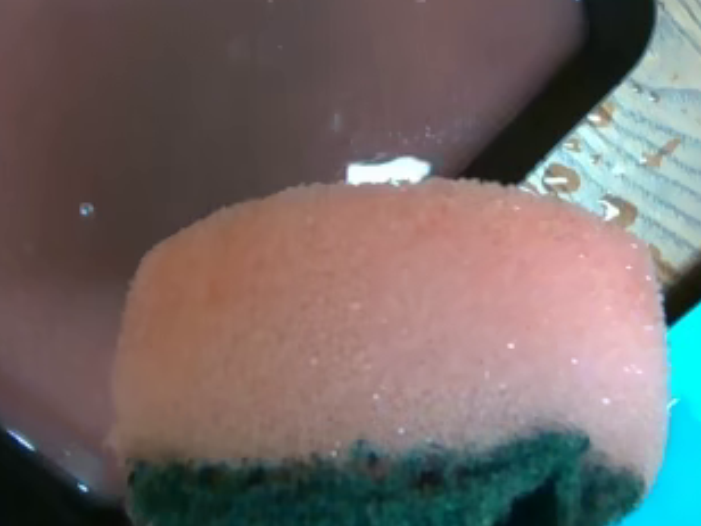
Query: From the camera's point of view, which is nearer: the point at (570, 374) or the point at (60, 258)?
Result: The point at (570, 374).
Query: Would you say the point at (403, 69) is behind the sponge at pixel (394, 349), depth-wise, from the camera's view? True or false?
Result: True.
Query: the camera and the point at (235, 315) less than 0.2 m apart? True or false?
Result: True.
Query: From the camera, how far is the point at (444, 422)? No need to be exact.
Result: 0.07 m.
Query: How far does the camera sit from the point at (429, 322)? No need to be exact.
Result: 0.07 m.
